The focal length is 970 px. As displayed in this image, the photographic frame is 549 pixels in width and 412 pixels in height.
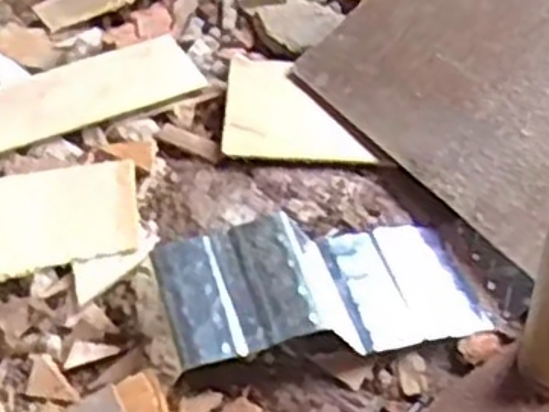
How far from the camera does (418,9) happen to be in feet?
3.418

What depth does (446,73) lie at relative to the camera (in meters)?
1.007

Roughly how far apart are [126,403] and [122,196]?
25.3cm

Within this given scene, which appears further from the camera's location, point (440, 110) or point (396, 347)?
point (440, 110)

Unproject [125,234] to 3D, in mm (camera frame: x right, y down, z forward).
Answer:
(-142, 27, 936)

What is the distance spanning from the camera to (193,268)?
2.767 feet

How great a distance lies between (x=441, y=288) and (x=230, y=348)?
23.5 centimetres

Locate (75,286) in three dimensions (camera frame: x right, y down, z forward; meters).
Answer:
(-0.183, 0.073, 0.903)

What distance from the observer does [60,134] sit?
3.436 ft

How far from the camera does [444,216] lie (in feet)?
3.104

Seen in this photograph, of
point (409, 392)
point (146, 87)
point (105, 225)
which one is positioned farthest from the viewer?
point (146, 87)

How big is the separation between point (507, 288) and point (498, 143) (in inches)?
5.84

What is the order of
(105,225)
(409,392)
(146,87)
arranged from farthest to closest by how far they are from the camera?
(146,87) > (105,225) > (409,392)

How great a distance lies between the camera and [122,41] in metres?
1.133

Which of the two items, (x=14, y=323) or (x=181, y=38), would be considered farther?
(x=181, y=38)

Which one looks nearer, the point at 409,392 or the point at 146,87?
the point at 409,392

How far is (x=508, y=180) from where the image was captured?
93.5 centimetres

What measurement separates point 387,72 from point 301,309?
333 mm

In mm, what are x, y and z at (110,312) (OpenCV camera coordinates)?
(-147, 95, 883)

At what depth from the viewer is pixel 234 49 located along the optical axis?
1.134 metres

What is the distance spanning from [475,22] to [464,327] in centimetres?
33.5

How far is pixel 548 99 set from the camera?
948mm

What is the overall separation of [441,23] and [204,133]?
0.920ft
